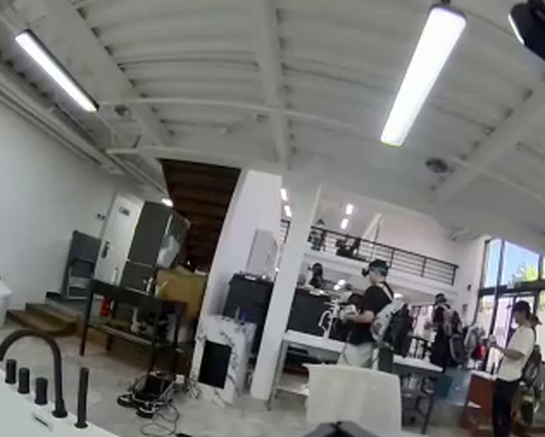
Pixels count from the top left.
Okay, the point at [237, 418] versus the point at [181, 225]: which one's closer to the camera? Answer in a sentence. The closer one is the point at [237, 418].
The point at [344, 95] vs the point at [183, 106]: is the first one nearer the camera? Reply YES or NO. YES
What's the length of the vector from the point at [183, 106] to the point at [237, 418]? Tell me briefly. Estimated: 3.18m.
